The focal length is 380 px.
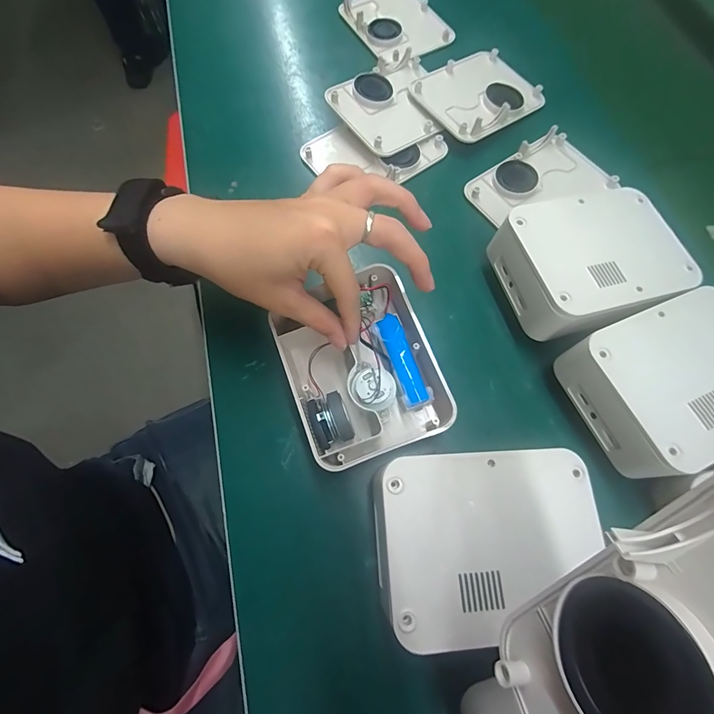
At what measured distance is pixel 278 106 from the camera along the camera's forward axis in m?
0.41

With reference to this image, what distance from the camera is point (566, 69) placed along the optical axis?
565 millimetres

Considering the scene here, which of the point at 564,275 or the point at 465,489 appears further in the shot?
the point at 564,275

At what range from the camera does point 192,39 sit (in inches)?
18.09

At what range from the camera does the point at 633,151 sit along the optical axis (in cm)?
52.5

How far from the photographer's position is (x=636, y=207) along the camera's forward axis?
30.0 centimetres

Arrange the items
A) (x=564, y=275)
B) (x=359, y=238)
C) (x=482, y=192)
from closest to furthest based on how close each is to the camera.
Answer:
(x=359, y=238)
(x=564, y=275)
(x=482, y=192)

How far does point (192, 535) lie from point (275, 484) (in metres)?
0.16

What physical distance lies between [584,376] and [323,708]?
10.85 inches

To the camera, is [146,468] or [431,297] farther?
[146,468]

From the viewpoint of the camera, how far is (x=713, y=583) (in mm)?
94

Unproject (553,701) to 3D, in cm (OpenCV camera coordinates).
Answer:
(6.2, 10.9, 12.0)

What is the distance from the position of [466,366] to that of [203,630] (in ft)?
1.06

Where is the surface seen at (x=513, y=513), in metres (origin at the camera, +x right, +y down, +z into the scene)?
(0.090, 0.091, 0.218)

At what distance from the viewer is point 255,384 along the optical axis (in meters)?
0.31

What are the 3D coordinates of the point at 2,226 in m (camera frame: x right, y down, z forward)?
(-0.218, -0.080, 0.232)

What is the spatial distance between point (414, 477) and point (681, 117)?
0.60 metres

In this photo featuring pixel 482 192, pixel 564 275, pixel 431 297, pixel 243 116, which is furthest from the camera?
pixel 243 116

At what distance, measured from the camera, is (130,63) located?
1.44 m

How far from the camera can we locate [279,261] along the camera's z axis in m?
0.21

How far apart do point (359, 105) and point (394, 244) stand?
24.3 centimetres

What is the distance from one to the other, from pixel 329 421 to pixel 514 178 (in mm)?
292

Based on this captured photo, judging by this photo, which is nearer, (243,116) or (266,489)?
(266,489)
